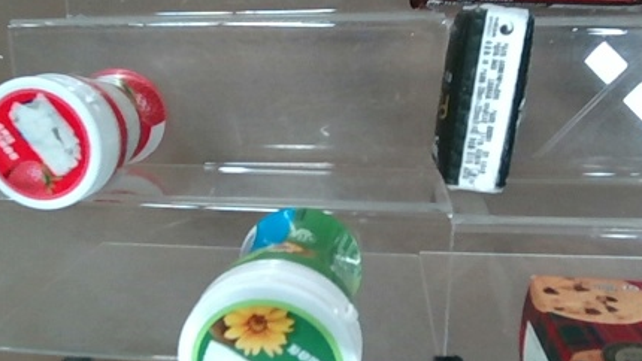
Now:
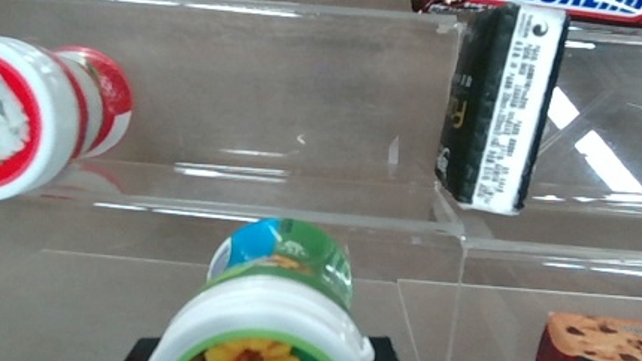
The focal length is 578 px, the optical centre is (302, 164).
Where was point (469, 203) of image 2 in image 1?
[456, 184]
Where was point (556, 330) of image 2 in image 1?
[535, 291]
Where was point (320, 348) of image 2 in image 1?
[309, 312]
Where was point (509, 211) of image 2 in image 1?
[492, 189]
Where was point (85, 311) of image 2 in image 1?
[139, 293]
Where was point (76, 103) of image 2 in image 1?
[117, 123]
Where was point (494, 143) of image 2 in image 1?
[474, 131]
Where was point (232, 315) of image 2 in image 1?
[240, 290]
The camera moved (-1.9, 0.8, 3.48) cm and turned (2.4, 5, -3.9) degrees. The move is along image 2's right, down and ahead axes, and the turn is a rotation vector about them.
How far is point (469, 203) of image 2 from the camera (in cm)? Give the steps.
Same point in image 1: (456, 184)
Lens distortion: small
With the camera's turn undone = (456, 184) rotated by (-2.4, -5, 3.9) degrees = (401, 216)
Parallax in x = 401 - 469 = -68 px
Pixels from centre = 401 - 302 = 99 px
Depth = (focal length * move right - pixels from centre * move ahead) / parallax = (578 * (-1.9) - 99 * 3.48) / (-68) = (-1098.2 - 344.52) / (-68) = -1442.72 / (-68) = 21.2 cm
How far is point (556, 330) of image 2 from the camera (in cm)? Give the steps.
Same point in image 1: (535, 291)
Lens distortion: small
With the camera's turn undone = (535, 291) rotated by (-2.4, -5, 3.9) degrees = (471, 326)
Parallax in x = 471 - 556 = -85 px
Pixels from centre = 471 - 302 = 169 px
Depth = (focal length * move right - pixels from centre * move ahead) / parallax = (578 * (-1.9) - 169 * 3.48) / (-85) = (-1098.2 - 588.12) / (-85) = -1686.32 / (-85) = 19.8 cm
